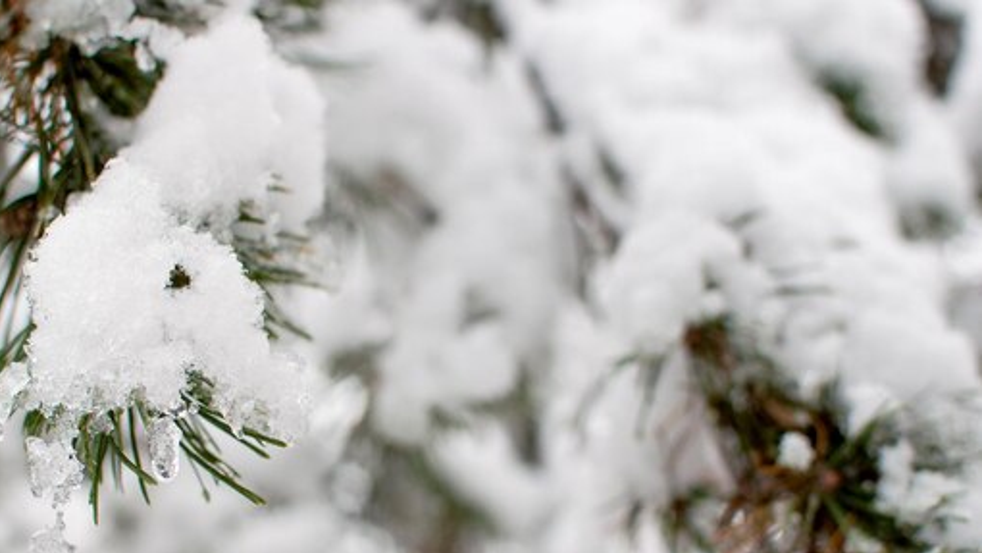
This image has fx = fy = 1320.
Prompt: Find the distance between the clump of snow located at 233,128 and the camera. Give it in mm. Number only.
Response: 270

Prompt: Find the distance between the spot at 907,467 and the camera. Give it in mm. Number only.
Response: 306

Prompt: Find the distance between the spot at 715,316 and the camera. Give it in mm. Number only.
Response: 344

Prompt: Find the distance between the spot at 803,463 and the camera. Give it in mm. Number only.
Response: 311

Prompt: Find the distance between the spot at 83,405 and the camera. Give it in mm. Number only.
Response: 229

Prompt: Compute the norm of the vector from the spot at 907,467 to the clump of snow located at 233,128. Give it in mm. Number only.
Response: 172

